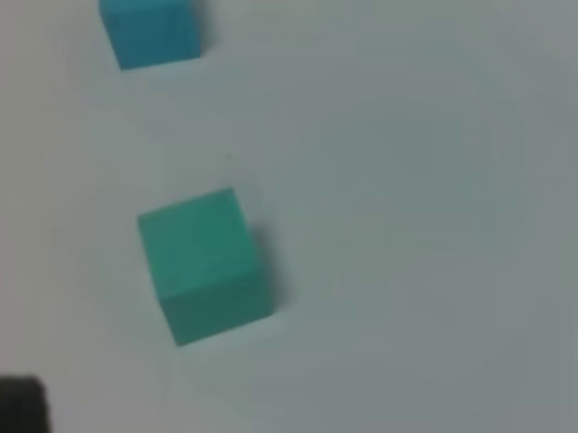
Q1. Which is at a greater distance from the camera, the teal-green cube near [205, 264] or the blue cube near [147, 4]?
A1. blue cube

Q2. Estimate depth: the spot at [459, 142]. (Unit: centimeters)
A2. 42.8

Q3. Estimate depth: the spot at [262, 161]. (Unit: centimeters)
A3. 42.8

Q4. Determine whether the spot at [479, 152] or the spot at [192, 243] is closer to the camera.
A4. spot at [192, 243]

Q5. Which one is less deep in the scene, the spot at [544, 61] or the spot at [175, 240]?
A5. spot at [175, 240]

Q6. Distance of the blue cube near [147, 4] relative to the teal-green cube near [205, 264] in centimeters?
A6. 14.0

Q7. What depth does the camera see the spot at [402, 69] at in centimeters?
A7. 45.5

